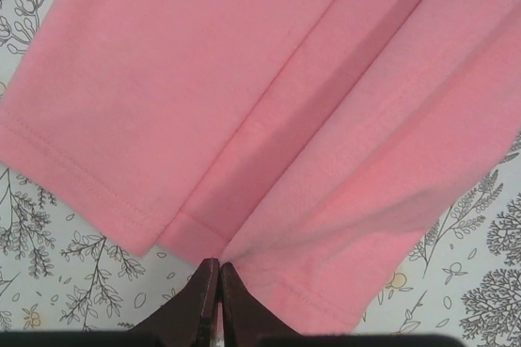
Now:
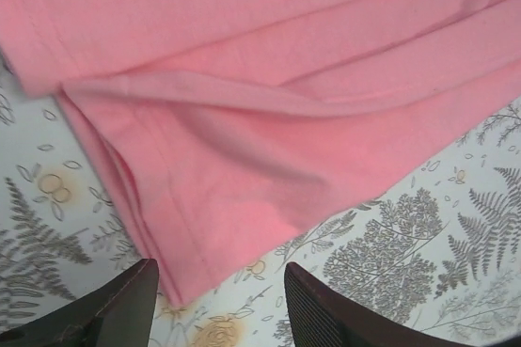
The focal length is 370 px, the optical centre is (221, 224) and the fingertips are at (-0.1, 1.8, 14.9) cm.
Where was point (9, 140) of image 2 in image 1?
[149, 282]
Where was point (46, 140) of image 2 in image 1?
[168, 271]
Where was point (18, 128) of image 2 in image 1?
[149, 272]
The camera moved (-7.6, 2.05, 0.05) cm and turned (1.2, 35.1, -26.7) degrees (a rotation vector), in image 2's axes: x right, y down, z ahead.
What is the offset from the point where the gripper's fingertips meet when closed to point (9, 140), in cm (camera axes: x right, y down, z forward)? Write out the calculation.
In image 1: (149, 282)
Lens distortion: small
With the camera's turn undone = (149, 282) rotated by (-1.2, -35.1, 26.7) degrees = (-188, 192)
Shift in x = -188 - 9 = -197 px
Pixels from centre = -188 - 221 = -409 px
Depth = (focal length × move right - pixels from centre × move ahead) / shift = (370 × (-7.6) - (-409) × 0.05) / (-197) = (-2812 - (-20.45)) / (-197) = -2791.55 / (-197) = 14.2 cm
Right of the camera = (x - centre x) × depth / focal length = (9 - 221) × 14.2 / 370 = -8.1 cm
Down from the camera = (y - centre y) × depth / focal length = (140 - 224) × 14.2 / 370 = -3.2 cm
From the fingertips = (right, down, depth) - fingertips = (-8.1, -3.2, 14.2) - (-0.1, 1.8, 14.9) = (-8.0, -5.0, -0.7) cm
Between the fingers? no
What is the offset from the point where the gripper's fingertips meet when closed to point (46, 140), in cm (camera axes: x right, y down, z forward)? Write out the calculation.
In image 1: (168, 271)
Lens distortion: small
With the camera's turn undone = (168, 271) rotated by (-1.2, -35.1, 26.7) degrees = (-144, 191)
Shift in x = -144 - 46 = -190 px
Pixels from centre = -144 - 221 = -365 px
Depth = (focal length × move right - pixels from centre × move ahead) / shift = (370 × (-7.6) - (-365) × 0.05) / (-190) = (-2812 - (-18.25)) / (-190) = -2793.75 / (-190) = 14.7 cm
Right of the camera = (x - centre x) × depth / focal length = (46 - 221) × 14.7 / 370 = -7.0 cm
Down from the camera = (y - centre y) × depth / focal length = (140 - 224) × 14.7 / 370 = -3.3 cm
From the fingertips = (right, down, depth) - fingertips = (-7.0, -3.3, 14.7) - (-0.1, 1.8, 14.9) = (-6.9, -5.1, -0.2) cm
Between the fingers? no
